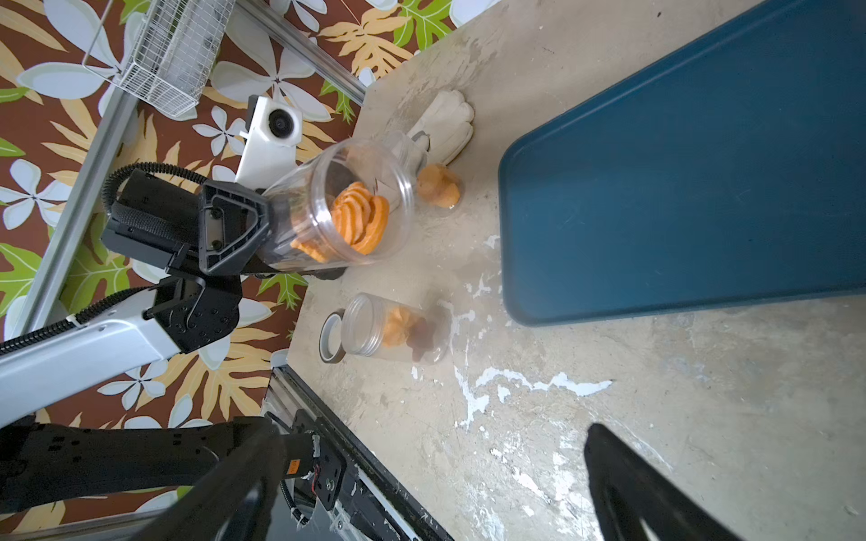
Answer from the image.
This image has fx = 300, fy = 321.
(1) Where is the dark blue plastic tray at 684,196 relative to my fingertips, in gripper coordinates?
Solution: 20.8 cm right / 2.6 cm up / 19.0 cm forward
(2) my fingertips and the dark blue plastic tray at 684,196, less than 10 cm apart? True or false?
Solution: false
